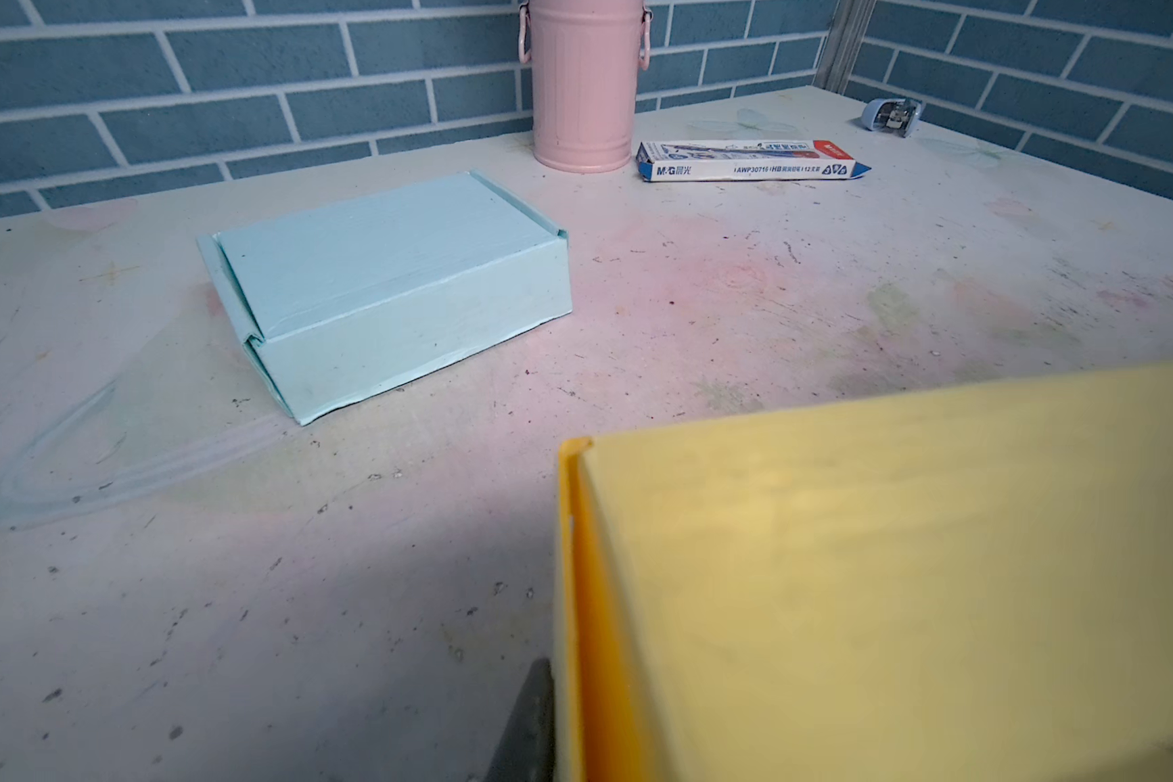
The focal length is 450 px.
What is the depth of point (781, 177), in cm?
40.6
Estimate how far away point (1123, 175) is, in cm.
48.2
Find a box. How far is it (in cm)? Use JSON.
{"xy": [374, 287], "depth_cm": 20.6}
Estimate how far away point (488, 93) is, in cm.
46.7
